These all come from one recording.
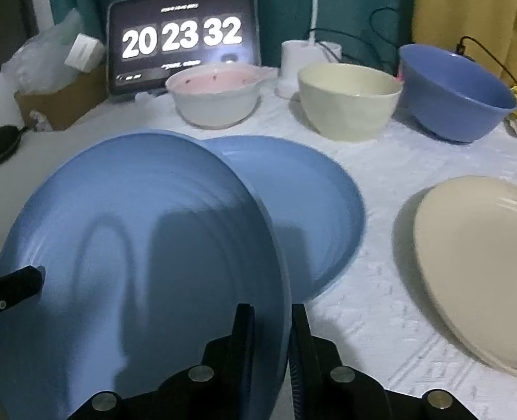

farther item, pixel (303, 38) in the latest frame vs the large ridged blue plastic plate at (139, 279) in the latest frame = Pixel (303, 38) in the latest frame.
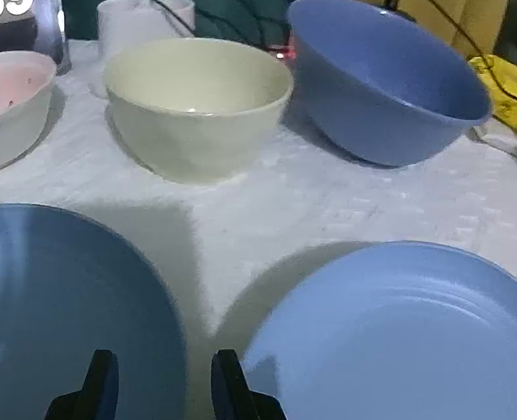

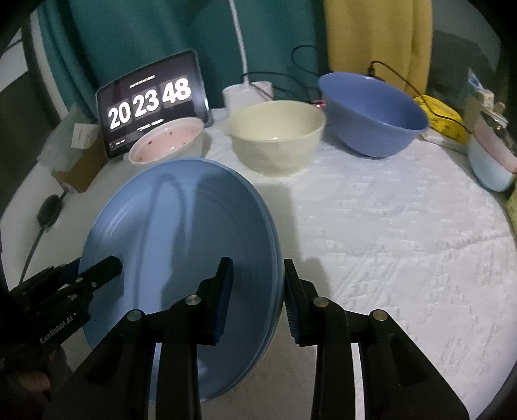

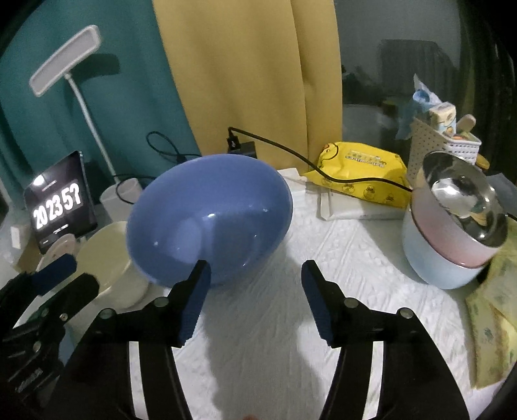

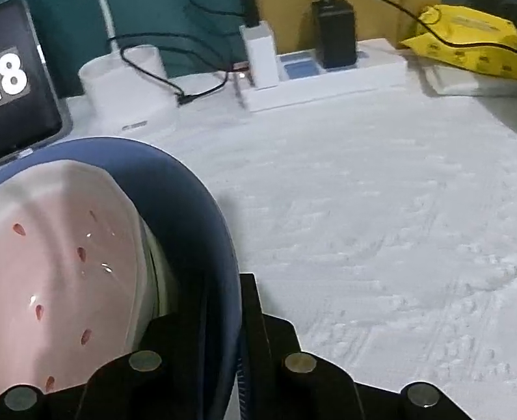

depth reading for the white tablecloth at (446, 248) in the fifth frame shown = 268 millimeters.
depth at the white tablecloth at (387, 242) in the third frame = 162 millimeters.
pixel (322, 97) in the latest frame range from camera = 410 millimeters.
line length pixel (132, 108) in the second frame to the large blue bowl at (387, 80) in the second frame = 237 millimeters.
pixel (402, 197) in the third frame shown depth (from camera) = 193 millimeters.
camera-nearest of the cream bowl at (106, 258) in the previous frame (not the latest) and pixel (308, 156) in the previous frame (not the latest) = The cream bowl at (106, 258) in the previous frame (not the latest).
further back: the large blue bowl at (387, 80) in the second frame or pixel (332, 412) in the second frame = The large blue bowl at (387, 80) in the second frame.
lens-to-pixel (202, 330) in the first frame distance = 132 millimeters.
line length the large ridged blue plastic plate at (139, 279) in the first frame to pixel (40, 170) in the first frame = 292 millimeters.
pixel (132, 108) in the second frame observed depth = 209 millimeters.
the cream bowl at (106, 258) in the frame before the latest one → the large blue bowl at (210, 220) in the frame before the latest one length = 174 millimeters.
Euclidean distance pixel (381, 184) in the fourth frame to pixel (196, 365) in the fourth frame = 282 millimeters.
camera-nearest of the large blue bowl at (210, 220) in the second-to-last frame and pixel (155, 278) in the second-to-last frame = Pixel (155, 278) in the second-to-last frame.
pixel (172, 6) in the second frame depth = 347 millimeters.
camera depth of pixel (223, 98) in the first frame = 324 millimeters.
